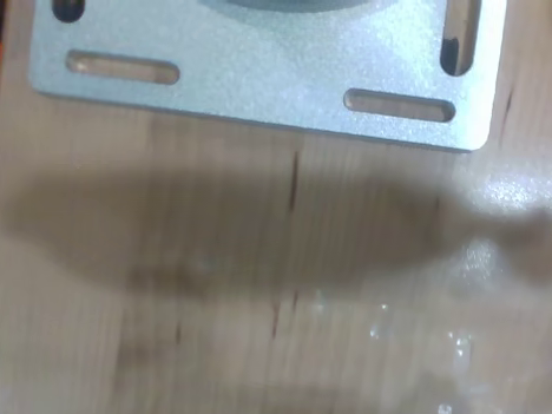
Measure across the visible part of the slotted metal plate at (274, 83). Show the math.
Physical size ~ 12.9 cm
Opposite edges: (30, 76), (495, 76)
Size in pixels = 495 - 30 = 465 px
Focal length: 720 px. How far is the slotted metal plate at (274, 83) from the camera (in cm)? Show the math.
Distance = focal length * physical size / size in pixels = 720 * 12.9 / 465 = 20.0 cm
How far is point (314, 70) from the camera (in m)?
0.200
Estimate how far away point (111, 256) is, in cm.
20.8
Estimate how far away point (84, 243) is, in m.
0.208
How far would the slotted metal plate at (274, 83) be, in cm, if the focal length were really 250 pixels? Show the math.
Distance = focal length * physical size / size in pixels = 250 * 12.9 / 465 = 6.9 cm
